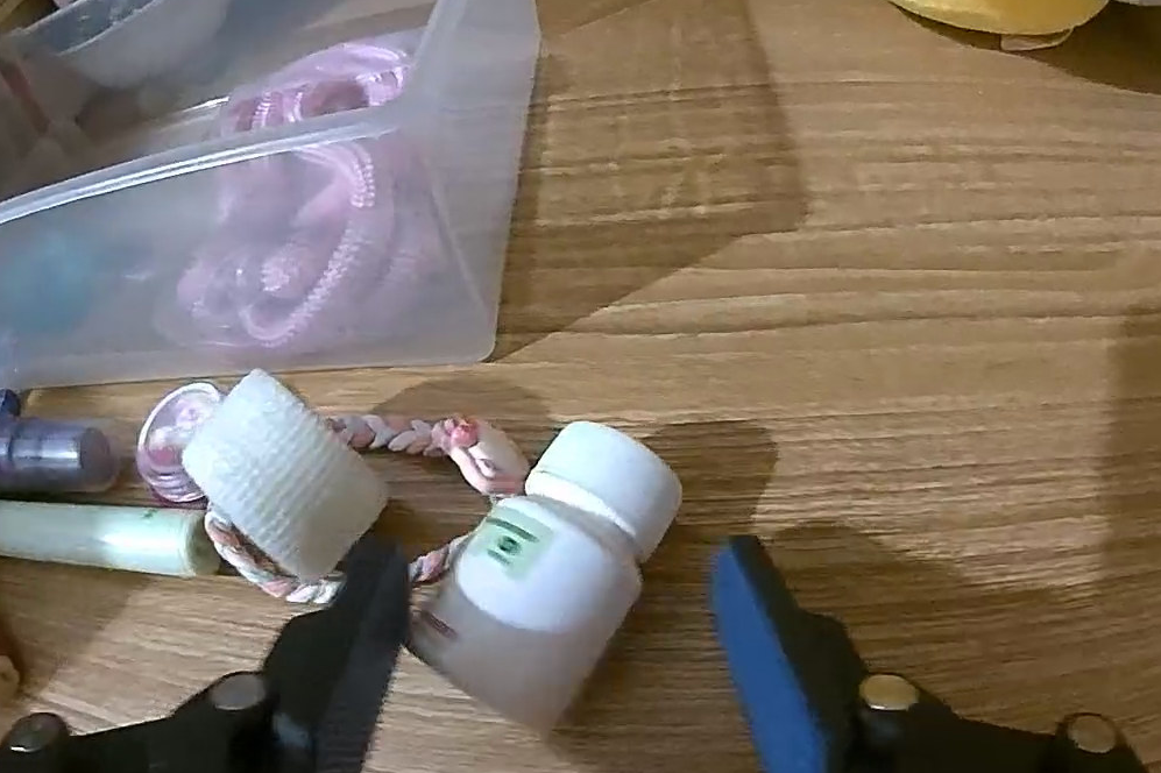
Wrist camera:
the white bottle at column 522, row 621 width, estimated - 3cm
